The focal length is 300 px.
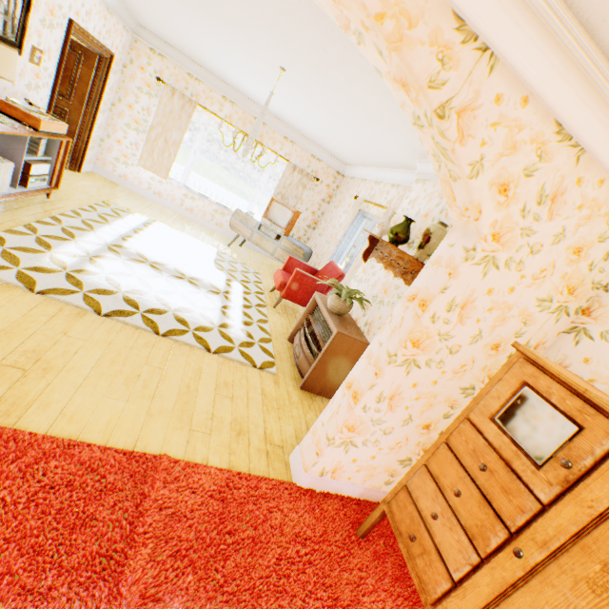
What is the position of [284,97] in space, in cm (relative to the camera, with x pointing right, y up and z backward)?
(-35, 357, -525)

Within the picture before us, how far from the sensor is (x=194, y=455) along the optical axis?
2271 mm

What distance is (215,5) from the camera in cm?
328

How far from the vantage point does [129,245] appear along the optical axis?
4.73 meters

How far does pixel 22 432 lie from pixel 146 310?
5.91ft

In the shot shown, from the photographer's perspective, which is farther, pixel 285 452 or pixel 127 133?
pixel 127 133

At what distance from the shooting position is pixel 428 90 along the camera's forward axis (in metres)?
1.44

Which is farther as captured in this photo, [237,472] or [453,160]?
[237,472]

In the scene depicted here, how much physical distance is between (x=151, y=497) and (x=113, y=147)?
7938 millimetres

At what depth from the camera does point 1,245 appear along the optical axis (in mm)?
3137

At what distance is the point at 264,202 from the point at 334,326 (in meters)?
76.8

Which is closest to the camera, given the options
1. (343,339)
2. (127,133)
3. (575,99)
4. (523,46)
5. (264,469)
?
(523,46)

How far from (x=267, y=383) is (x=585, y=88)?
336cm

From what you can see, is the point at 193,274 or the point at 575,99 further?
the point at 193,274

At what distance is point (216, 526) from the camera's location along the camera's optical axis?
75.4 inches

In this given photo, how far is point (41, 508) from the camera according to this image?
1.56 meters

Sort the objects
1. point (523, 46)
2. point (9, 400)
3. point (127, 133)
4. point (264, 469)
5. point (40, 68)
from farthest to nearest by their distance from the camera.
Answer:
point (127, 133), point (40, 68), point (264, 469), point (9, 400), point (523, 46)

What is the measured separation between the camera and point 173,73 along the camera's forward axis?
6707mm

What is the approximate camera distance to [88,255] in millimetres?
3836

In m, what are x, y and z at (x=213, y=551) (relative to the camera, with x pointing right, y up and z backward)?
(-0.53, -1.43, -1.77)

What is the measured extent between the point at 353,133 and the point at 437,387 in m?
4.30

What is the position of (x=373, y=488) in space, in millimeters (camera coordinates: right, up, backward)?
(612, -1635, -2703)

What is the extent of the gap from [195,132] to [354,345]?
79131 millimetres
